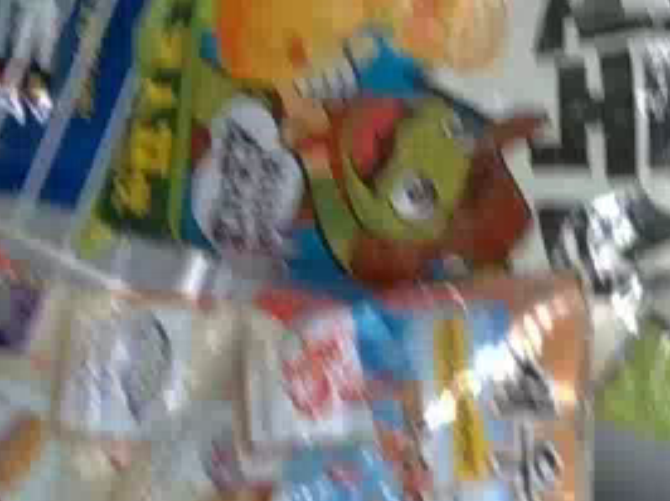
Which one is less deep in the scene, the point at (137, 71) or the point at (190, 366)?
point at (190, 366)
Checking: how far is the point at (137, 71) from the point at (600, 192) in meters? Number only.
0.156
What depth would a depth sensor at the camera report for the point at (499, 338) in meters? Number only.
0.255
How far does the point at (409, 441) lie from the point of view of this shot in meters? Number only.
0.242
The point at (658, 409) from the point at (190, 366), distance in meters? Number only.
0.132
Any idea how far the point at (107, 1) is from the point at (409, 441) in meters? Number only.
0.226
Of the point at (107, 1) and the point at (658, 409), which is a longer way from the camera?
point at (107, 1)
